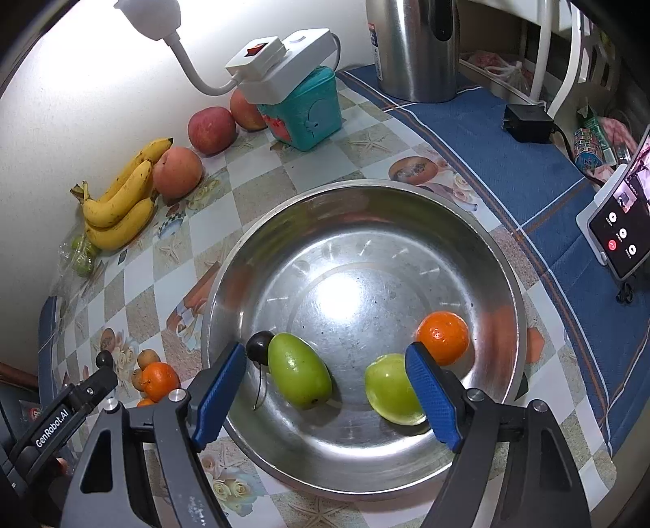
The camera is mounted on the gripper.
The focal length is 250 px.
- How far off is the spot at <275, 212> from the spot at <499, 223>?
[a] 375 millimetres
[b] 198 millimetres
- b
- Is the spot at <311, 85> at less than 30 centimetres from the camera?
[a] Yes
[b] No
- a
